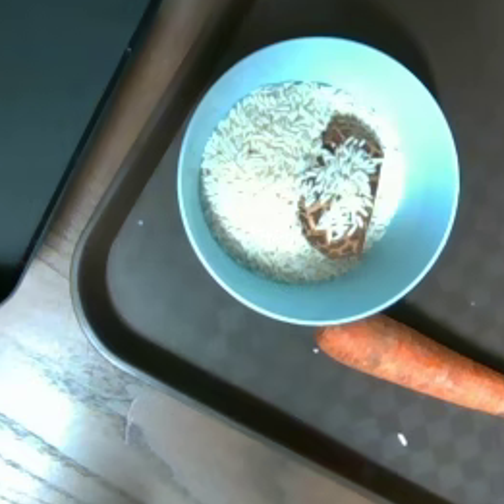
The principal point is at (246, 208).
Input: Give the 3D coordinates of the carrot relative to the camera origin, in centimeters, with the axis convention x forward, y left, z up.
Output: [28.5, -5.7, -6.2]
